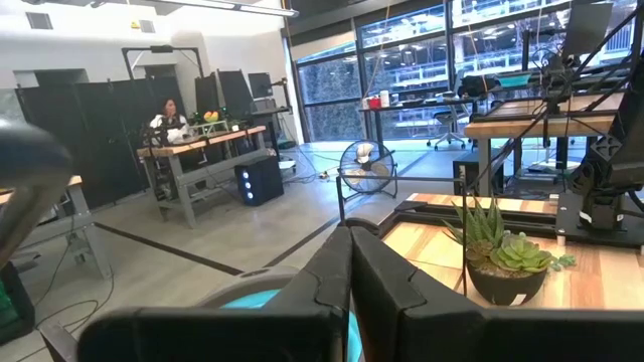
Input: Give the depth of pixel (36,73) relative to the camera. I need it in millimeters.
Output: about 3475 mm
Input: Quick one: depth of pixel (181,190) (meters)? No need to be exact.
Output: about 3.07 m
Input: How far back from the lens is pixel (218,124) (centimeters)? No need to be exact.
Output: about 358 cm
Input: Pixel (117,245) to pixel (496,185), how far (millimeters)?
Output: about 3300 mm
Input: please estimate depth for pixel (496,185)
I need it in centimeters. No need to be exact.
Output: about 223 cm
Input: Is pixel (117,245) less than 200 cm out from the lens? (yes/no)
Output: no
